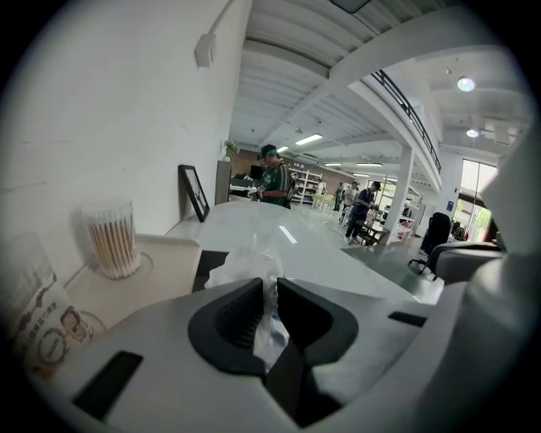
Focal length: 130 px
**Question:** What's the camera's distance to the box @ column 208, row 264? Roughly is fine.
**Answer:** 19 cm.

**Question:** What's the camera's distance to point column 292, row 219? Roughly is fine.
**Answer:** 65 cm.

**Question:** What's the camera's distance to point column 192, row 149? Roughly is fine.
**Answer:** 43 cm.

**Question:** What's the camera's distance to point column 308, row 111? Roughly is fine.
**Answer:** 225 cm.

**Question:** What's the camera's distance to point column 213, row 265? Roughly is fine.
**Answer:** 20 cm.

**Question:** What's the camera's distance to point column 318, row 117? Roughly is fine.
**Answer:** 245 cm.

